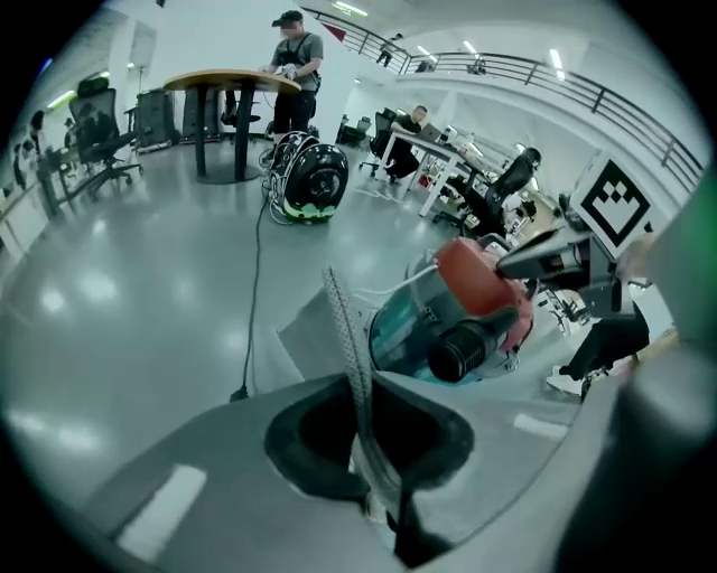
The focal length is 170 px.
From this vantage point, how far off is the black round machine seen at x=312, y=180 (inches)? Number only.
25.8

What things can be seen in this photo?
There are office chairs, desks, a round table, several people, a black rounded object with cables, a red and clear teal device, and a black and white square marker.

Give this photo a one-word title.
Workspace

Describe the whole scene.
A fisheye view shows a large, bright indoor workspace with a shiny grey floor and a railed upper level. A person in a cap stands at a round table, and others are near desks farther back. In the foreground is part of a grey gripper, with a red and clear teal device just beyond it.

